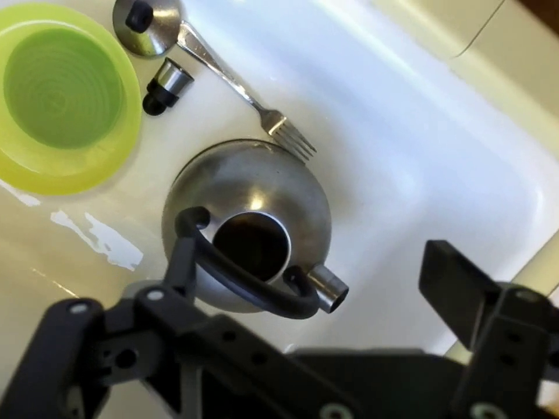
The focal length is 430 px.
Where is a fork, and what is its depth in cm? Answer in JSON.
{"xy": [279, 127], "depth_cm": 49.2}
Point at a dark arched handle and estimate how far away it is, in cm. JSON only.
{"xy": [292, 306], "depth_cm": 32.1}
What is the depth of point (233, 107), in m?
0.493
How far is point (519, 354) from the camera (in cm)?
8.6
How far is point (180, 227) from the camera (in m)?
0.344
